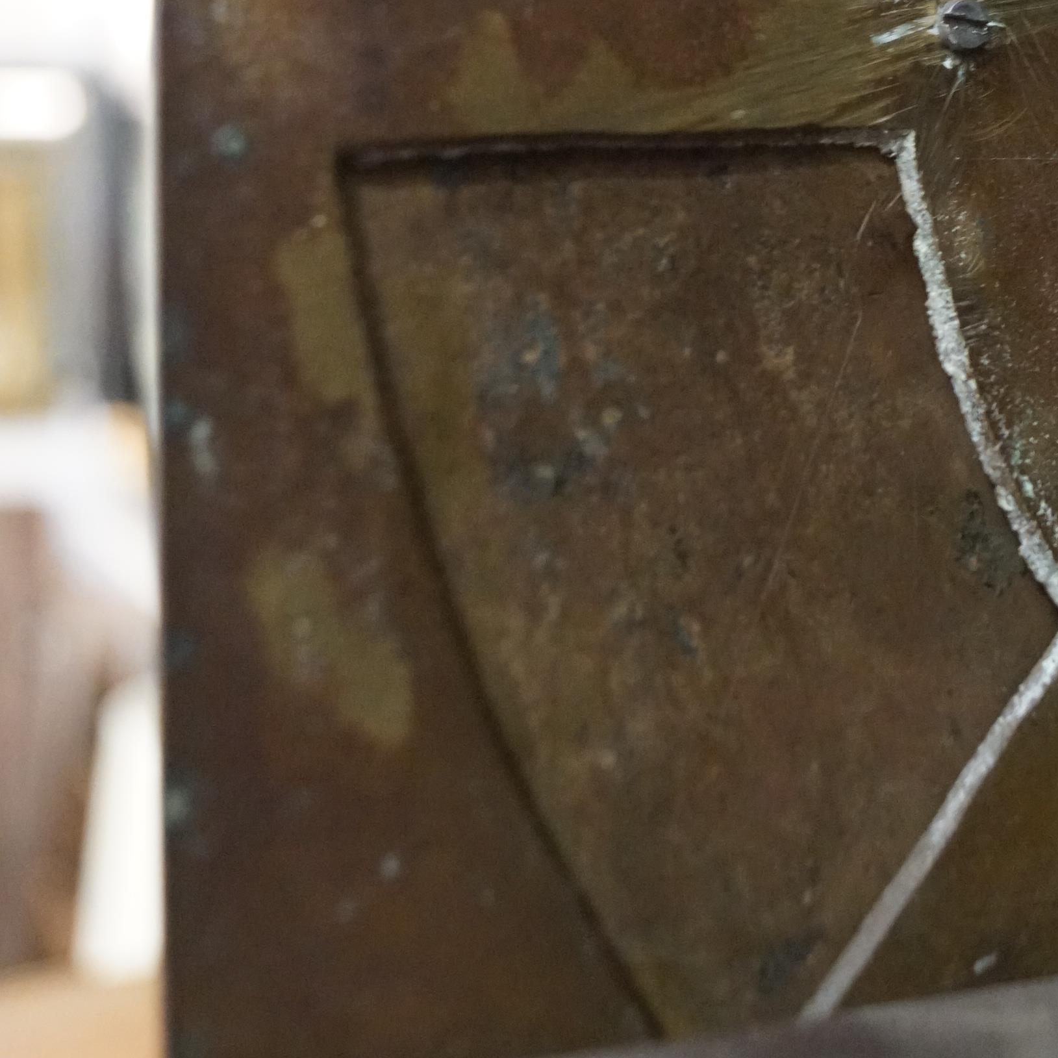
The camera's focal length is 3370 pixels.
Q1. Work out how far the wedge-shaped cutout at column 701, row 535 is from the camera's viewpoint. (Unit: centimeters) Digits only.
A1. 31.7

